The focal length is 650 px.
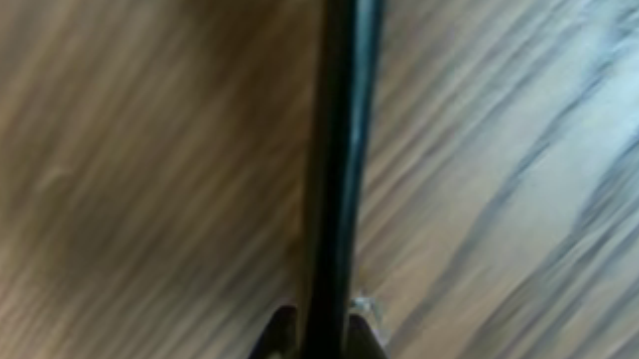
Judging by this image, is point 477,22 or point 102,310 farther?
point 102,310

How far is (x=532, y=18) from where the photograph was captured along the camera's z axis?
2.97 inches

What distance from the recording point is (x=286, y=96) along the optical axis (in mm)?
83

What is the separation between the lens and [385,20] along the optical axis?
7.6 cm

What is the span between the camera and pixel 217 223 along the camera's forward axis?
0.094 meters

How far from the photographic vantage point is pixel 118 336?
0.107 m

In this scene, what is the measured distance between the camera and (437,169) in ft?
0.287

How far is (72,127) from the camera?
3.38 inches

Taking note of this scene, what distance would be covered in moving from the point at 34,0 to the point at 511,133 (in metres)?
0.062

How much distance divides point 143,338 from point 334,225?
0.129ft

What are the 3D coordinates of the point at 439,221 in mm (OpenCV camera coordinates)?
(17, 6, 92)

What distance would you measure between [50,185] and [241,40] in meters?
0.036

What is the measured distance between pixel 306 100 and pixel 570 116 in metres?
0.034

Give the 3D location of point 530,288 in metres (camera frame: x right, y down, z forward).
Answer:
(0.032, 0.016, 0.099)

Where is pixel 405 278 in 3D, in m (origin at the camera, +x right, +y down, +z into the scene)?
(0.013, 0.015, 0.098)

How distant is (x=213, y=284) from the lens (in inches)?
3.96

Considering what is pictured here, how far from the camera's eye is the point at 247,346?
107mm

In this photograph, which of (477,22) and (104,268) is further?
(104,268)

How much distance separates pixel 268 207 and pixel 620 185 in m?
0.049

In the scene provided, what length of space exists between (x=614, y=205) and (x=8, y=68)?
3.27 inches

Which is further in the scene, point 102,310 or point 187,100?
point 102,310
